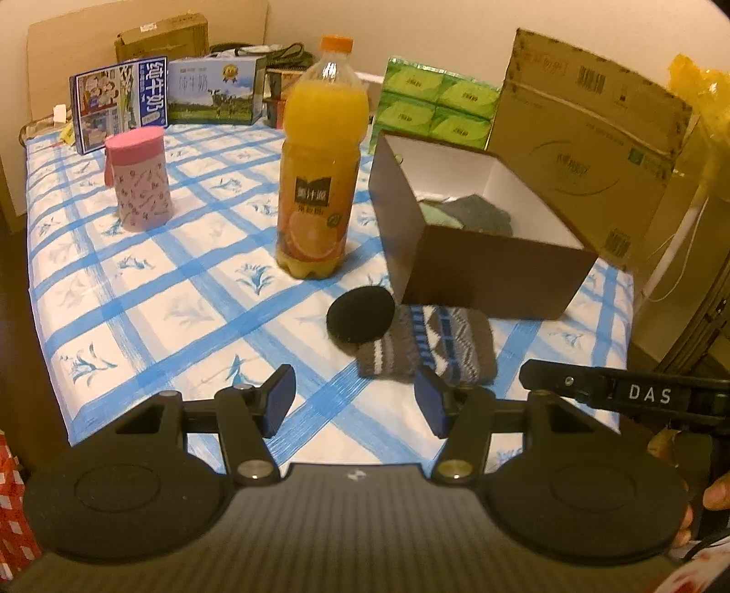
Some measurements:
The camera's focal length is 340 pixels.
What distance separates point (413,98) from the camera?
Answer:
Approximately 676 mm.
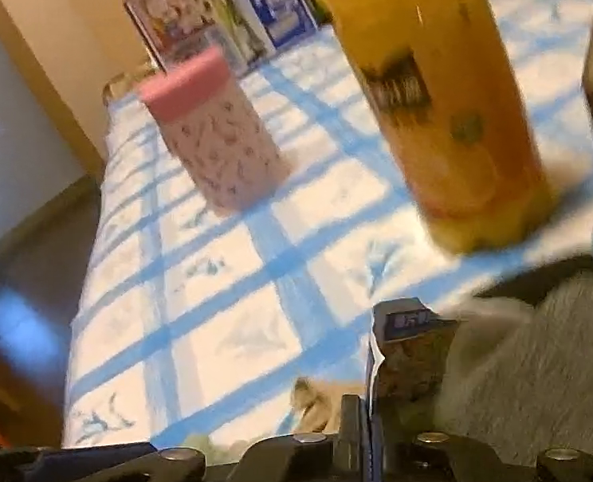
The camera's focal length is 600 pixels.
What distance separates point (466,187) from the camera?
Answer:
Approximately 321 mm.
